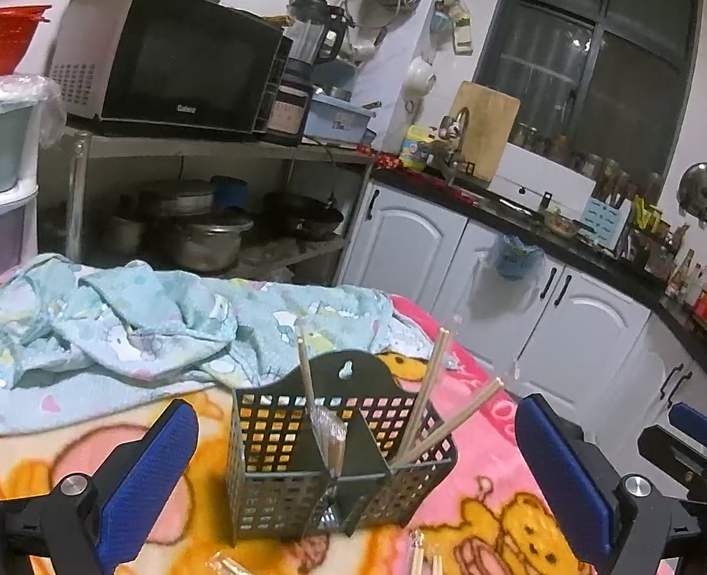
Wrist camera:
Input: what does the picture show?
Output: A gripper's view of a dark green utensil holder with wooden sticks in it, on a cartoon-print blanket in a kitchen.
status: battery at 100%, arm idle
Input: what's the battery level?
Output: The battery is at 100%.
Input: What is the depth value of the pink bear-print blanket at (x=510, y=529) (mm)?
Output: The depth is 353mm.
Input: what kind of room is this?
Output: It's a home kitchen.
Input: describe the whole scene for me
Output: A dark green perforated holder with a few wooden sticks in it stands on a colorful bear-print blanket, between two blue-padded gripper fingers. A light blue patterned cloth is bunched up behind it. Further back there's a metal rack with a microwave and pots, plus white cabinets under a dark, cluttered counter.
